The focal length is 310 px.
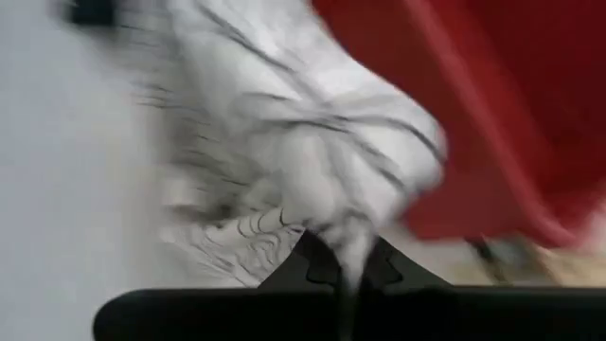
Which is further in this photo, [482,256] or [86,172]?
[482,256]

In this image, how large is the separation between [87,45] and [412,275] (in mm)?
494

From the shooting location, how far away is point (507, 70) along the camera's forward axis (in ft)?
2.00

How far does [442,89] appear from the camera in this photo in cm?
29.9

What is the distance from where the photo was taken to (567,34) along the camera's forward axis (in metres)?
0.52

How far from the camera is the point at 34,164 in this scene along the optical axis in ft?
1.11

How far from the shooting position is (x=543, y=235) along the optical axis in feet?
0.87

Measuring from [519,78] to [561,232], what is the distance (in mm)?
453

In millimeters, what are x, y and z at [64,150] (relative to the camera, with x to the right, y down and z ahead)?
(-281, -25, 354)

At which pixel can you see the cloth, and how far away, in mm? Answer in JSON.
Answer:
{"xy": [353, 232], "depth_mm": 84}

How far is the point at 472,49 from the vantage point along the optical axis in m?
0.60

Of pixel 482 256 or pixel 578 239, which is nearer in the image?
pixel 578 239

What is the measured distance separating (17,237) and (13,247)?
11 mm

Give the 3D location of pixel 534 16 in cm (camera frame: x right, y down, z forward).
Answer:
(41.3, -28.0, 54.5)

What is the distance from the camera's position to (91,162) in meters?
0.36

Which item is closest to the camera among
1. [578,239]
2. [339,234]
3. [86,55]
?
[339,234]

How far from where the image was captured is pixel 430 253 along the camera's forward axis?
48.0 cm

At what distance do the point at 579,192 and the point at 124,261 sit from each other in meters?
0.56
